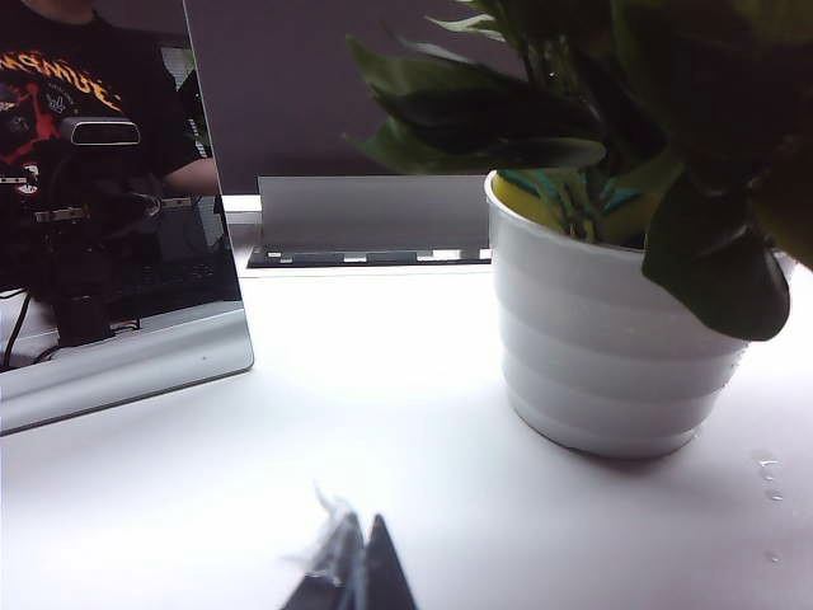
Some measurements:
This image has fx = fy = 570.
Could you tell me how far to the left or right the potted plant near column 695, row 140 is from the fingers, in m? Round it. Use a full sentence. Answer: The sideways correction needed to align the end effector with the potted plant near column 695, row 140 is 0.08 metres to the right.
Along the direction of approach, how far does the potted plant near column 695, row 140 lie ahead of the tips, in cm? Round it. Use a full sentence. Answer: Counting only the direction the gripper points, the potted plant near column 695, row 140 is ahead of the jaw tips by 9 centimetres.
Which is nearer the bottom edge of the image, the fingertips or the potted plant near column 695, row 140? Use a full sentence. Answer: The fingertips are nearer the bottom of the image than the potted plant near column 695, row 140.
